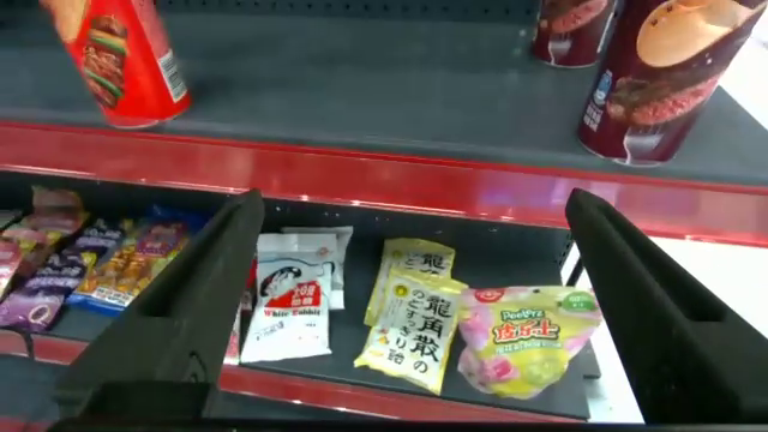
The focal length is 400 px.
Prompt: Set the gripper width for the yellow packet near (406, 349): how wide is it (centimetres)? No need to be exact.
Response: 12

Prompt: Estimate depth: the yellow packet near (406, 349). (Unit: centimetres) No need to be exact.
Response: 60

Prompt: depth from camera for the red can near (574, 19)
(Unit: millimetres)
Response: 352

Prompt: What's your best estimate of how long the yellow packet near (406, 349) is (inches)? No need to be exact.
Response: 7

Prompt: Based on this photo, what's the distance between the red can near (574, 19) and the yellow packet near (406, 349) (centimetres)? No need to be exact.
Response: 47

